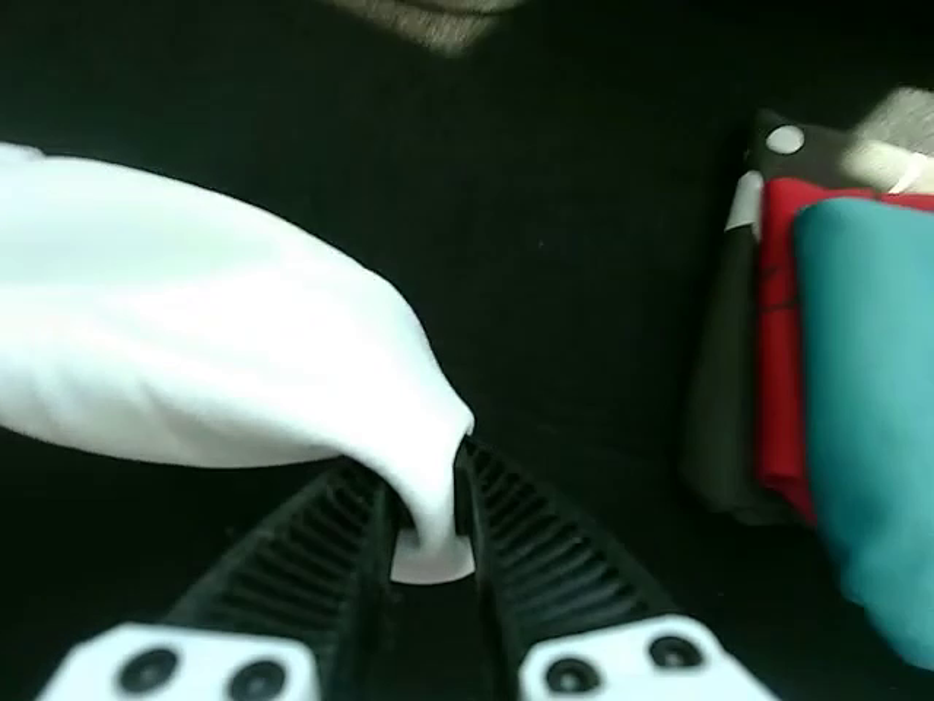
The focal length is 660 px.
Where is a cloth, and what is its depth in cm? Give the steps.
Location: (864, 254)
Edges: (864, 202), (864, 606)
Span in pixels = 606 - 202 = 404 px
Real span ≈ 11.5 cm
Depth = focal length * real span / span in pixels = 660 * 11.5 / 404 = 18.8 cm
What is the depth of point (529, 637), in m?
0.081
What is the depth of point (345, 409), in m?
0.127
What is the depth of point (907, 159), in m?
0.244
